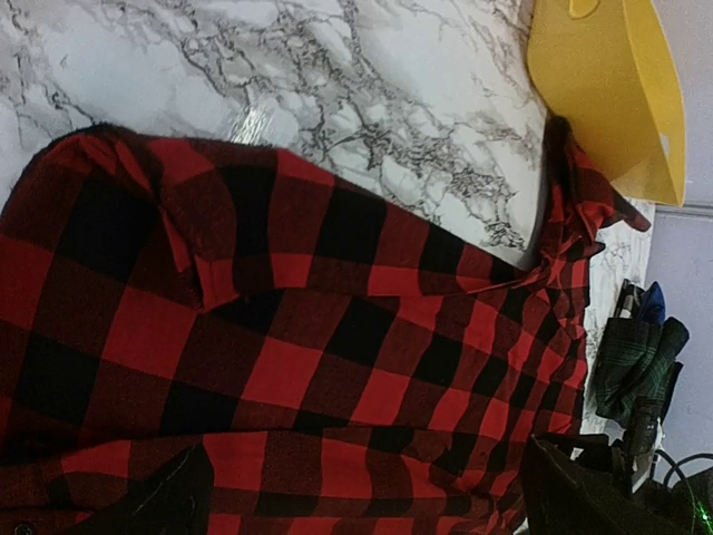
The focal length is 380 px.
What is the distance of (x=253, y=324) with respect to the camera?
0.191 m

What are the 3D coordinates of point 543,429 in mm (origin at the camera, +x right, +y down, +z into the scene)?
(225, 194, 408)

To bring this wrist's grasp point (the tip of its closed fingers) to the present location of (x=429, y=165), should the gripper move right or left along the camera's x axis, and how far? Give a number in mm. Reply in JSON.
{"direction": "right", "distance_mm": 45}

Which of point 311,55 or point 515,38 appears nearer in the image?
point 311,55

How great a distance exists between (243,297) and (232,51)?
5.17 inches

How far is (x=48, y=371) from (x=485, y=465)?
38.2 centimetres

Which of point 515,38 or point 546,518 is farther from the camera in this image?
point 515,38

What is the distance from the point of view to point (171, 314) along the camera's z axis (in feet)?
0.544

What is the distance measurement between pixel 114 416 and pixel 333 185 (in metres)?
0.167

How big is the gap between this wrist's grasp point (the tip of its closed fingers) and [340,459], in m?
0.149

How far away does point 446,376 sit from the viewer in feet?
0.932

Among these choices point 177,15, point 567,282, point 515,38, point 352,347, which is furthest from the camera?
point 567,282

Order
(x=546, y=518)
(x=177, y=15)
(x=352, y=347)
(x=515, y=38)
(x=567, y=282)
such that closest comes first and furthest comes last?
(x=546, y=518) → (x=177, y=15) → (x=352, y=347) → (x=515, y=38) → (x=567, y=282)

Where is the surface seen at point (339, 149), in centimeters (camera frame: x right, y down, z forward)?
(-1.4, -7.4, 21.3)

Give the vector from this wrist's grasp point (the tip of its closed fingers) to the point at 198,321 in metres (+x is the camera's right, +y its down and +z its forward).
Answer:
(-0.083, -0.030, 0.082)

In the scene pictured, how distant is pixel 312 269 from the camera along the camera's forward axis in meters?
0.201

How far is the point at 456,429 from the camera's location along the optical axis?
1.014ft

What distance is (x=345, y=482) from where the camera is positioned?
216mm

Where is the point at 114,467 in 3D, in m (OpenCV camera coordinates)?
(-0.126, 0.097, 0.144)

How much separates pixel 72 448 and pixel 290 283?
0.148 m

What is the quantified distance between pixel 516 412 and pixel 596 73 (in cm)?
35.1

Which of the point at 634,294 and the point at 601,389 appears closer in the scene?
the point at 601,389

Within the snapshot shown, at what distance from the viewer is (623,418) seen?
1.618 feet

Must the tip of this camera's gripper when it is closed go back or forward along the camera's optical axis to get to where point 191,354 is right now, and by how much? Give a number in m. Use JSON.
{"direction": "forward", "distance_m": 0.081}

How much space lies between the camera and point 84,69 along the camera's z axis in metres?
0.127

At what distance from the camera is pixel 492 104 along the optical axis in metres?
0.288

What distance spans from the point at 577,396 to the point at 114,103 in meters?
0.561
